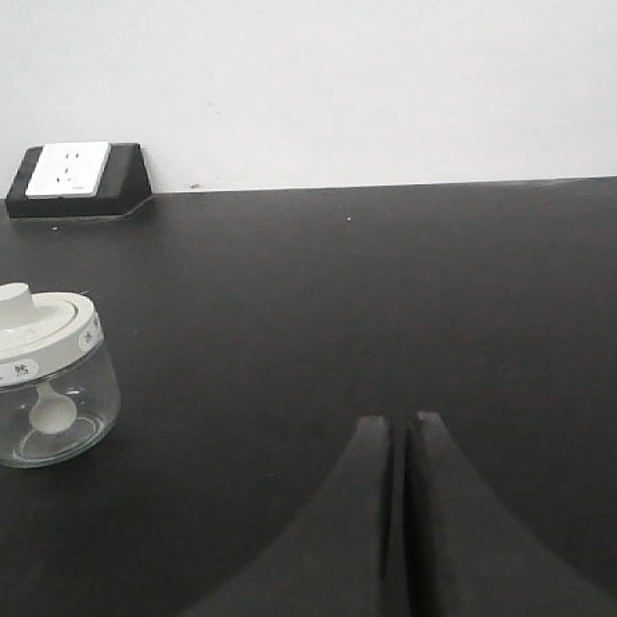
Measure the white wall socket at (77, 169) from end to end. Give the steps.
Physical span: about 8.9 cm
Edge pixels: (34, 171), (104, 169)
Apparent span = sqrt((104 - 34)^2 + (171 - 169)^2) = 70 px
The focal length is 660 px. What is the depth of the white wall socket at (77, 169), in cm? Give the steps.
Depth = focal length * physical span / apparent span = 660 * 8.9 / 70 = 83.9 cm
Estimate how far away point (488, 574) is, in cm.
7.1
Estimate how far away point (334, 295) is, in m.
0.582
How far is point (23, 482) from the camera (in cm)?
38.1
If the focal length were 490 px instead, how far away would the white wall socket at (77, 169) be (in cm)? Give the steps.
Depth = focal length * physical span / apparent span = 490 * 8.9 / 70 = 62.3 cm
